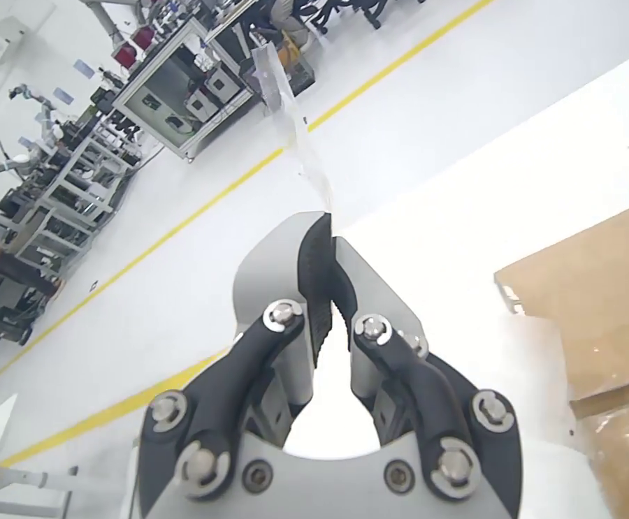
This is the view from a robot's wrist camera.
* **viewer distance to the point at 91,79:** 4.75 meters
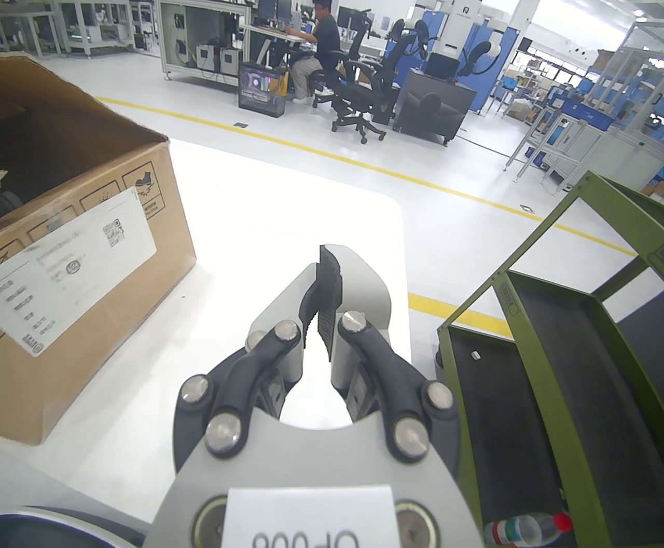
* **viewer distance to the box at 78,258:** 0.17 meters
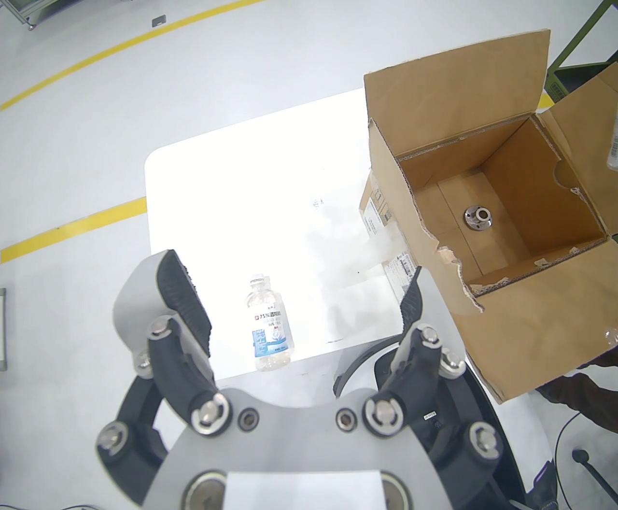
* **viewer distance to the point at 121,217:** 0.58 meters
